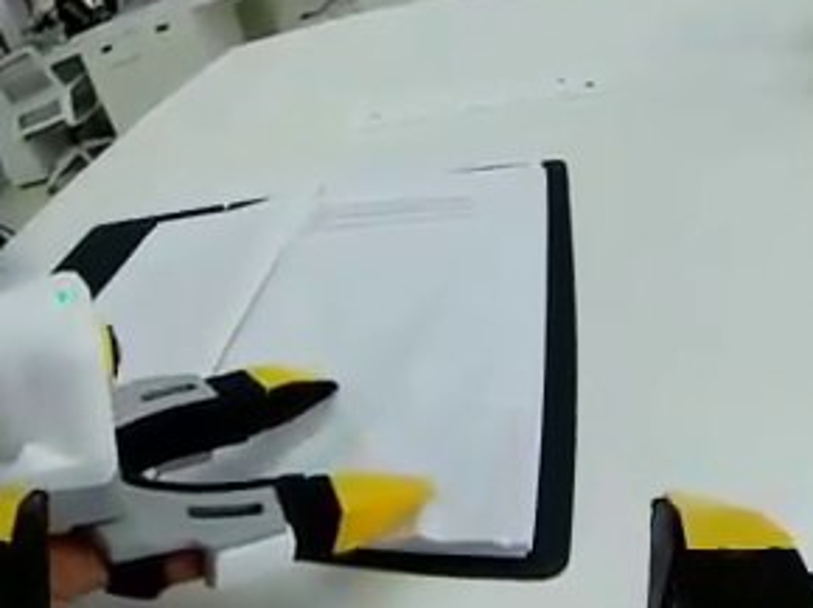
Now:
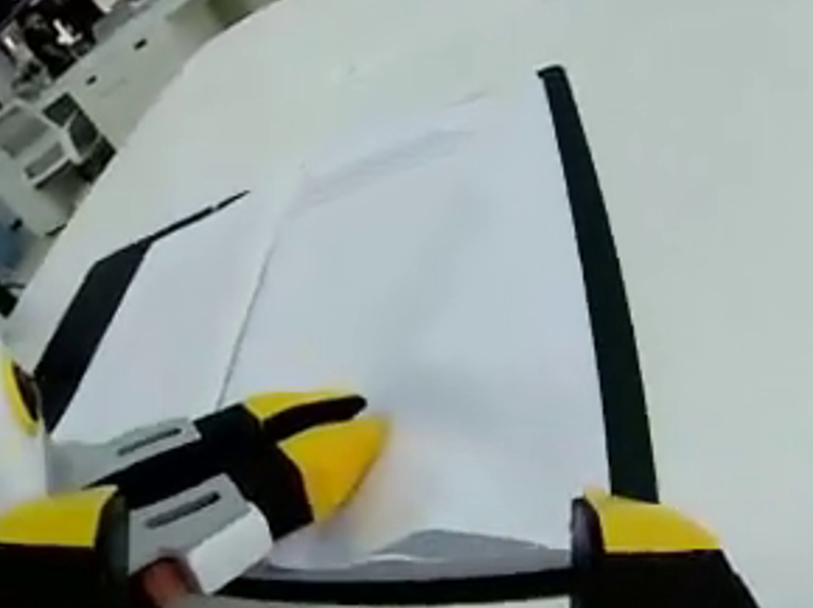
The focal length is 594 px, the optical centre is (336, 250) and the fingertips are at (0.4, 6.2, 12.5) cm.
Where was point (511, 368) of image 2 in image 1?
[473, 402]
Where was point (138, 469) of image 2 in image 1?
[157, 411]
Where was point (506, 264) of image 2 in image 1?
[484, 319]
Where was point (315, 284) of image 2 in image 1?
[316, 297]
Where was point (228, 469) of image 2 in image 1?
[239, 439]
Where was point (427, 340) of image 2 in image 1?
[408, 365]
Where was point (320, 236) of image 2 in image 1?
[326, 258]
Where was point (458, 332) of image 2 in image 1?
[435, 367]
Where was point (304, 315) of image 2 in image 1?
[303, 322]
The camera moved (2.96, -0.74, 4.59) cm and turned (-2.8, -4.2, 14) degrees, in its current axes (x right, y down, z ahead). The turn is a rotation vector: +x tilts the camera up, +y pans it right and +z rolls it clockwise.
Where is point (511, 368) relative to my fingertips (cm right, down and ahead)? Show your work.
Same point in image 1: (473, 402)
Lens distortion: small
Corrected for the turn = (473, 402) rotated by (2.8, 4.2, -14) degrees = (548, 331)
Disparity in x = 548 - 511 = 37 px
Pixels from centre = 548 - 336 = 212 px
Depth = (focal length * move right - pixels from centre * move ahead) / disparity = (594 * 2.96 - 212 * 4.59) / 37 = (1758.24 - 973.08) / 37 = 785.16 / 37 = 21.2 cm
Right of the camera ≈ 6.6 cm
Down from the camera ≈ 4.4 cm
From the fingertips = (right, down, depth) - fingertips = (6.6, 4.4, 21.2) - (0.4, 6.2, 12.5) = (6.2, -1.8, 8.7) cm
Between the fingers? no
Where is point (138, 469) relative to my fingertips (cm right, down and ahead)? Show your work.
Same point in image 1: (157, 411)
Lens distortion: significant, but it mostly cancels in the depth
Corrected for the turn = (157, 411) rotated by (2.8, 4.2, -14) degrees = (244, 410)
Disparity in x = 244 - 138 = 106 px
Pixels from centre = 244 - 336 = -92 px
Depth = (focal length * move right - pixels from centre * move ahead) / disparity = (594 * 2.96 - (-92) * 4.59) / 106 = (1758.24 - (-422.28)) / 106 = 2180.52 / 106 = 20.6 cm
Right of the camera ≈ -7.5 cm
Down from the camera ≈ 8.3 cm
From the fingertips = (right, down, depth) - fingertips = (-7.5, 8.3, 20.6) - (0.4, 6.2, 12.5) = (-7.9, 2.1, 8.1) cm
Between the fingers? no
